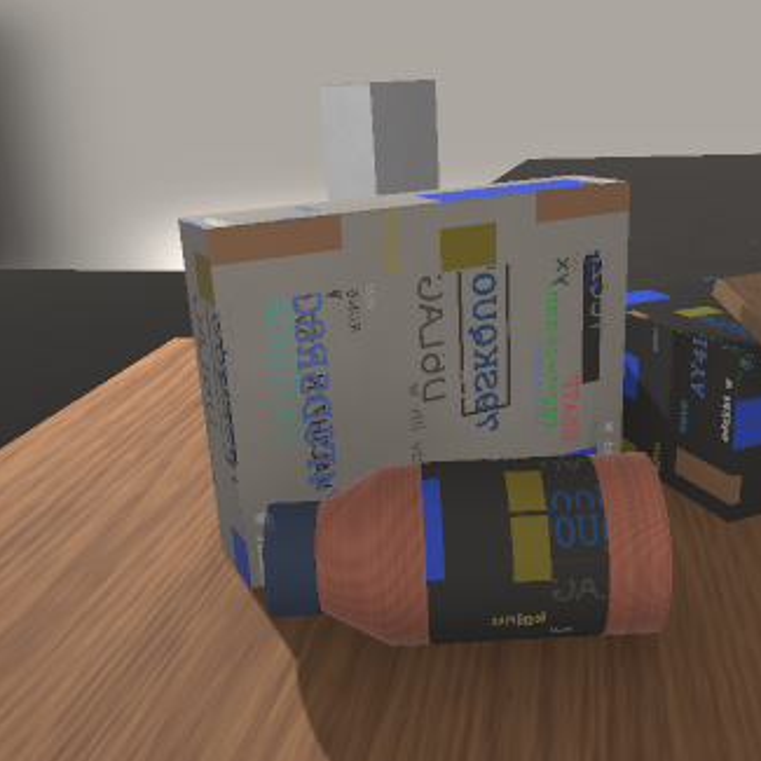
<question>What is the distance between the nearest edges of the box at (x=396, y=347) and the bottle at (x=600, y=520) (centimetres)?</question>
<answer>1.4</answer>
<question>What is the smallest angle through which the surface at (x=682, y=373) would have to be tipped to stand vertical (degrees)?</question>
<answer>0</answer>
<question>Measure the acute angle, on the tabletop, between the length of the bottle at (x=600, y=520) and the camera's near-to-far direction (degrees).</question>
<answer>88</answer>
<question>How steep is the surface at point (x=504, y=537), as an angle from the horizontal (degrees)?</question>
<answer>55</answer>
